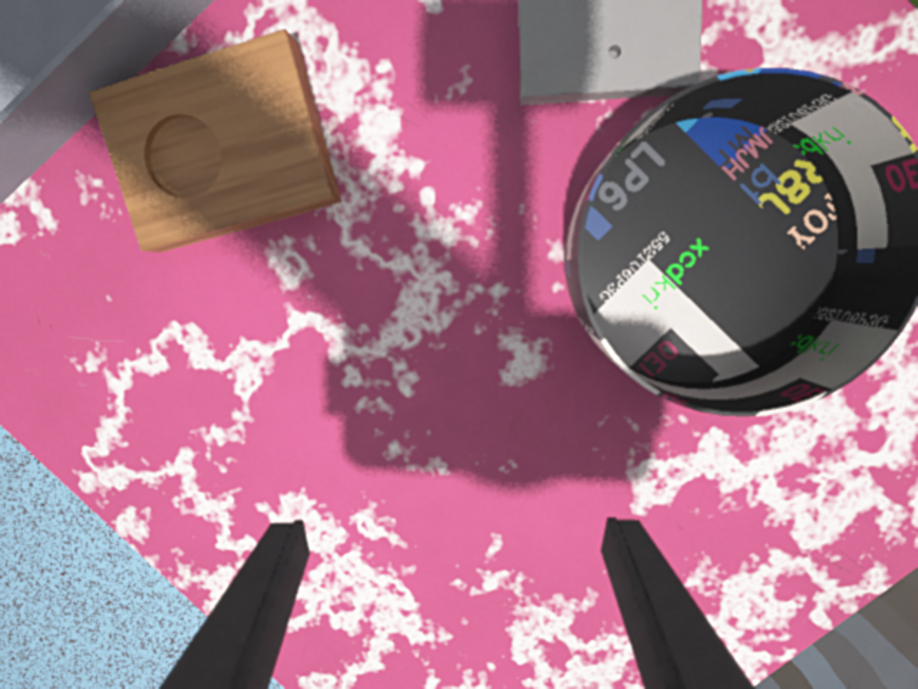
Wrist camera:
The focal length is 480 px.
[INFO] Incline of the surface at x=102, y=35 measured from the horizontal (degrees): 89 deg
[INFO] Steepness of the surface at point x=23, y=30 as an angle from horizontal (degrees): 0 deg
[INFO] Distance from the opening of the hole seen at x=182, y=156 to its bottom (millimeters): 3 millimeters
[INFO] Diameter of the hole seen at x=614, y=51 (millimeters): 4 millimeters
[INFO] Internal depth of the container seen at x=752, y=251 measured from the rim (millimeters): 35 millimeters
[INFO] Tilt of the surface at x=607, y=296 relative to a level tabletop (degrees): 0 deg
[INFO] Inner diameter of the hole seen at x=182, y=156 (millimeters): 29 millimeters
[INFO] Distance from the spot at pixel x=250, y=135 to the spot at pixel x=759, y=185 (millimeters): 177 millimeters
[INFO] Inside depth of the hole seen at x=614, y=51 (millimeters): 4 millimeters
